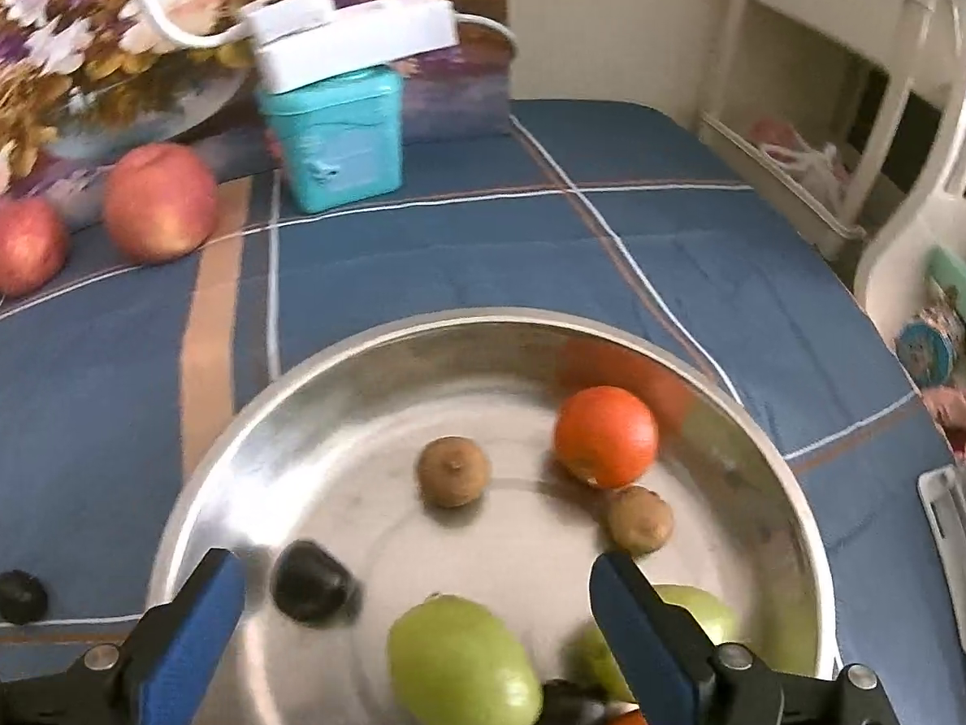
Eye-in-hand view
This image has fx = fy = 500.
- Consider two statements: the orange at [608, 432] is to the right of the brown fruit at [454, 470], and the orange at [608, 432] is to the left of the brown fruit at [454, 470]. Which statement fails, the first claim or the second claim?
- The second claim.
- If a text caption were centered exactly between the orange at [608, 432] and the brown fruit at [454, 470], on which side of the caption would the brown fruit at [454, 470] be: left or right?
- Left.
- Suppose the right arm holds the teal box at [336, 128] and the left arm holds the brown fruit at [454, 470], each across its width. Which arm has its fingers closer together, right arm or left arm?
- Left arm.
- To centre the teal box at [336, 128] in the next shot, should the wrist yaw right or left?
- Left.
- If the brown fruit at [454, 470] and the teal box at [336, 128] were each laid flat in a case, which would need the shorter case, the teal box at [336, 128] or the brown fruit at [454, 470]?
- The brown fruit.
